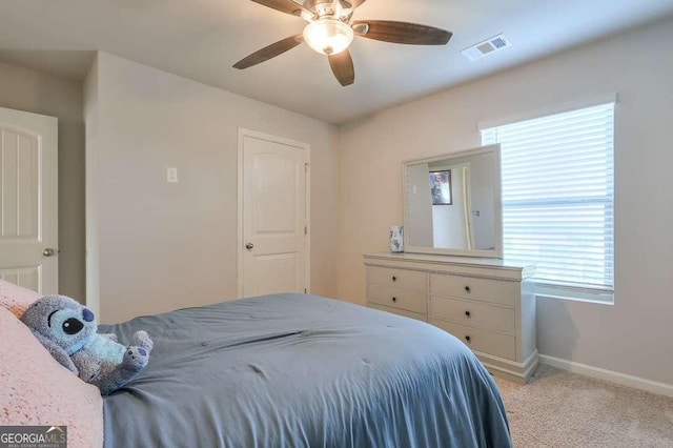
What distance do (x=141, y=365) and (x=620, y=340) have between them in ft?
9.38

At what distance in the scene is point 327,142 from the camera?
155 inches

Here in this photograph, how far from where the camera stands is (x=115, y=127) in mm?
2352

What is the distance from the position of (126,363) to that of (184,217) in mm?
2033

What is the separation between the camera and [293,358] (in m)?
1.04

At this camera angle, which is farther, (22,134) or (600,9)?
(22,134)

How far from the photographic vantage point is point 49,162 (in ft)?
8.33

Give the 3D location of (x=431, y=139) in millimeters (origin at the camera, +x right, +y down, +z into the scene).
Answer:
(959, -853, 3156)

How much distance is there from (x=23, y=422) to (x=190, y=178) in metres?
2.46

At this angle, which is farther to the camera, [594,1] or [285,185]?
[285,185]

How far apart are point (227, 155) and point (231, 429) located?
2.64m

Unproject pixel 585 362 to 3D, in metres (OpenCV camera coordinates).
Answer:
(1.83, 1.02, 2.30)

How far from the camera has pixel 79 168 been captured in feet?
9.11

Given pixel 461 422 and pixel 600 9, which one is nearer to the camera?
pixel 461 422

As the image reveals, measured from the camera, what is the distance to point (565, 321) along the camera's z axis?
2.39 metres

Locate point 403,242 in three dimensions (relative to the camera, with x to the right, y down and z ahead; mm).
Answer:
(706, 195, 3312)

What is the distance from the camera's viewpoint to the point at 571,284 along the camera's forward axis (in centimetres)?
241

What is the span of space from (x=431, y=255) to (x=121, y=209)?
2.66m

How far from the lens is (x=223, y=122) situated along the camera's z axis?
296 cm

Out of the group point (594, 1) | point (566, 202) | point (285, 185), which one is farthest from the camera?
point (285, 185)

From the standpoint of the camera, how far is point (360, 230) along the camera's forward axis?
3.84 m

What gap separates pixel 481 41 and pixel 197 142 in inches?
94.2

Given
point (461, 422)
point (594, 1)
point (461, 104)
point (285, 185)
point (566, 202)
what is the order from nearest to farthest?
point (461, 422) < point (594, 1) < point (566, 202) < point (461, 104) < point (285, 185)
